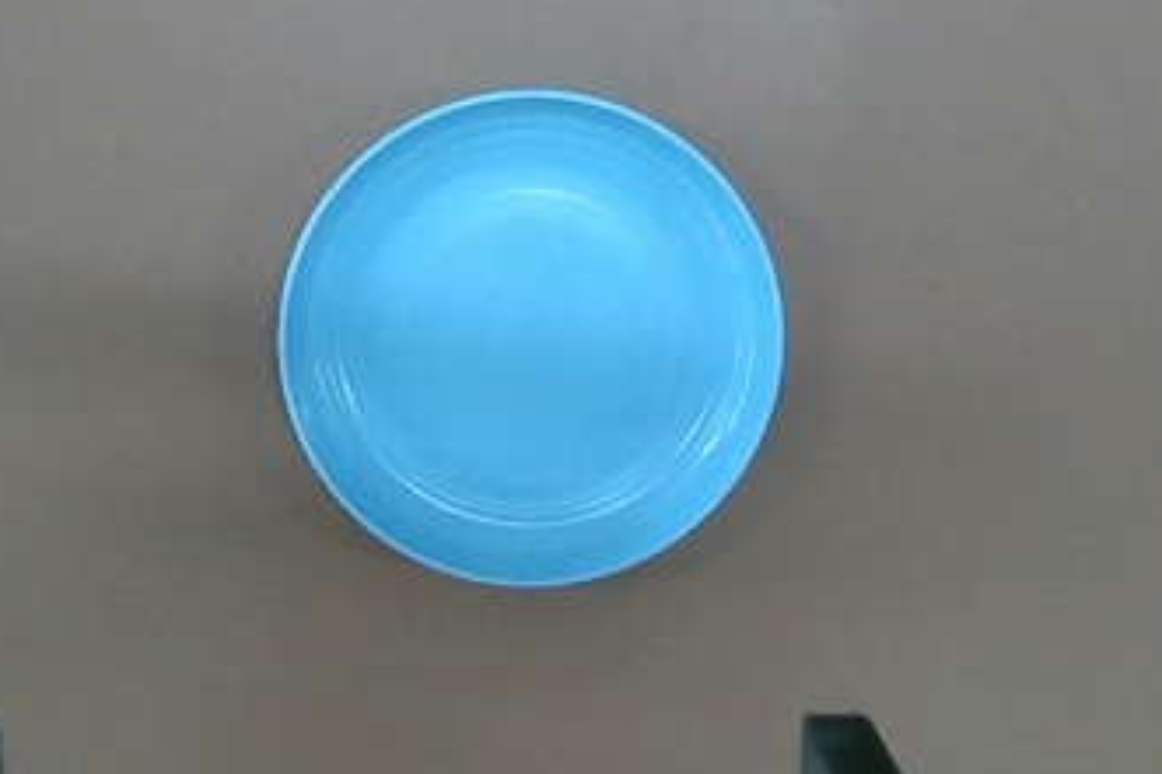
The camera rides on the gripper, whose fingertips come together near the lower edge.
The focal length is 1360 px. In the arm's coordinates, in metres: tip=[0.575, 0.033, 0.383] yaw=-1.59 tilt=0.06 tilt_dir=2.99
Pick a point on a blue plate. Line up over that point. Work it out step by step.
Blue plate: at (530, 344)
Where the gripper would land: (472, 249)
Offset right in the picture ≈ 0.023 m
Offset up in the picture ≈ -0.040 m
Picture right, in the arm's axes = (cos(yaw), sin(yaw)) = (cos(-1.59), sin(-1.59)) = (-0.019, -1.000)
Picture up, in the arm's axes = (-sin(yaw), cos(yaw)) = (1.000, -0.019)
Move = offset right · picture right + offset up · picture up = 0.023 · (-0.019, -1.000) + (-0.040) · (1.000, -0.019) = (-0.040, -0.022) m
Goal = tip + move = (0.575, 0.033) + (-0.040, -0.022) = (0.535, 0.011) m
Length of the move = √((-0.040)² + (-0.022)²) = 0.046 m
Lined up already (within 0.02 m)? 0.046 ≥ 0.02, so no
